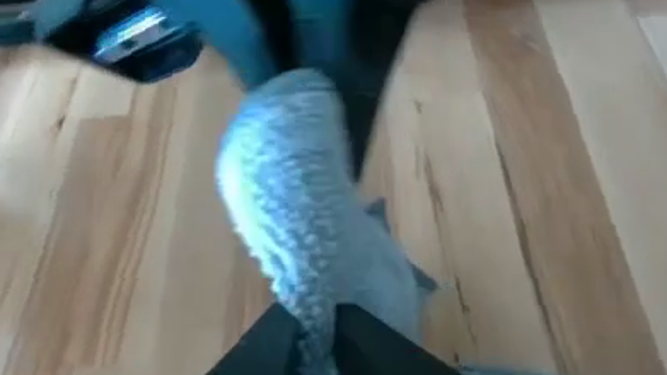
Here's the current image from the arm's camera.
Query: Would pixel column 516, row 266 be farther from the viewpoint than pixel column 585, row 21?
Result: No
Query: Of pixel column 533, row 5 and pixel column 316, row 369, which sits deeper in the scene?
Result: It would be pixel column 533, row 5.
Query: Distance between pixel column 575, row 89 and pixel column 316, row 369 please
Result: approx 11.1 inches
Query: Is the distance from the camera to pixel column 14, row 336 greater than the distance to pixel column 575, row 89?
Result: No
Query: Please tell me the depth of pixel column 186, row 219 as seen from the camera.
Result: Approximately 11.7 inches.
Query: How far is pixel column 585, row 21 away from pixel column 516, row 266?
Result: approx 7.3 inches
